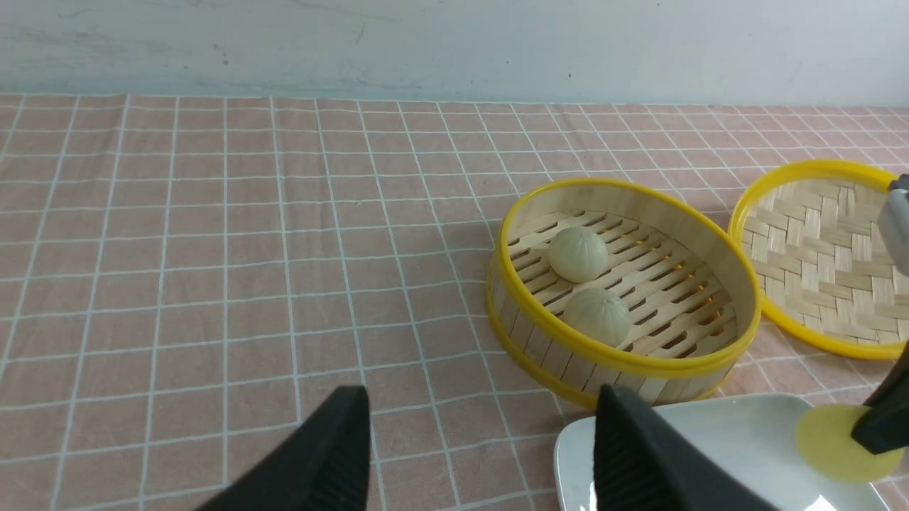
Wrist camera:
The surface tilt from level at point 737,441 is 7 degrees.
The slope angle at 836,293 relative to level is 13 degrees.
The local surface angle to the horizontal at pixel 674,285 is 0 degrees.
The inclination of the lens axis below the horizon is 43 degrees.
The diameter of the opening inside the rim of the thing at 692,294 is 21.7 centimeters.
